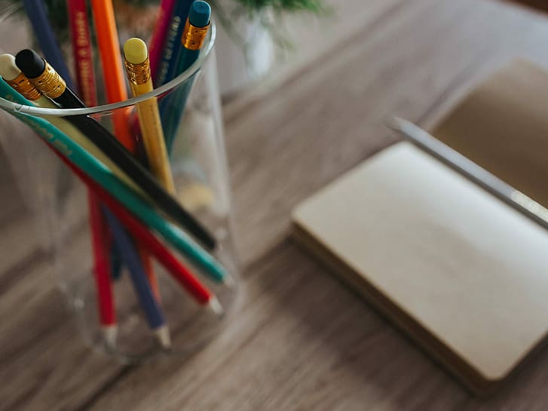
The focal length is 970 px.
distance from camera to the pencil with blue eraser located at [183, 64]:
36 cm
measured distance the red pencil located at [150, 243] to the pencil with yellow eraser located at [148, 111]:
8 cm
larger camera distance the blank notebook page located at [449, 256] or the pencil with yellow eraser located at [148, 111]:
The blank notebook page
farther target (the red pencil located at [150, 243], the colored pencil located at [108, 142]):
The red pencil
closer: the silver pencil located at [526, 205] or the point at [89, 163]:
The point at [89, 163]
depth reading for the point at [522, 72]:
50 cm
estimated depth of the point at [383, 44]:
59 cm
